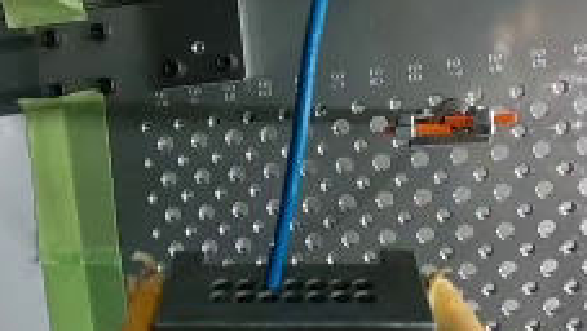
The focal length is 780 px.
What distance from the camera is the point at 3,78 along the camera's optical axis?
45.9 centimetres

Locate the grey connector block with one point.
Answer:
(293,309)

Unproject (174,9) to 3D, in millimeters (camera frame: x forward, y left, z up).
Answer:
(424, 64, 84)

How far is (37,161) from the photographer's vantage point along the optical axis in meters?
0.452

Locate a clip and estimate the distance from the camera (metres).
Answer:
(453, 122), 0.248 metres

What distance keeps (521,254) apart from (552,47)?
104mm

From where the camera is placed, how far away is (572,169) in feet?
1.280

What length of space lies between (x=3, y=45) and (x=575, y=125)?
1.049ft

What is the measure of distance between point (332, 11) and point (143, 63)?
4.27 inches

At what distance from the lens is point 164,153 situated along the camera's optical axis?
43.5 cm

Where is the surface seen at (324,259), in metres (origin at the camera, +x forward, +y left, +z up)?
(0.420, -0.017, -0.051)

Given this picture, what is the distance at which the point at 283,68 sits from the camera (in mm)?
418

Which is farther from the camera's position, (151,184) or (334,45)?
(151,184)

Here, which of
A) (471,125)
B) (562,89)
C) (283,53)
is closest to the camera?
(471,125)

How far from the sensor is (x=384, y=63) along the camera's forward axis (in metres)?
0.407

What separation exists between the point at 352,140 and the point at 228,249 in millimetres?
92

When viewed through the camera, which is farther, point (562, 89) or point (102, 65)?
point (102, 65)

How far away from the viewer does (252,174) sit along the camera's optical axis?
1.395 ft

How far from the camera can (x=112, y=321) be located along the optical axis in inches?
17.70

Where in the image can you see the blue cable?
[311,58]
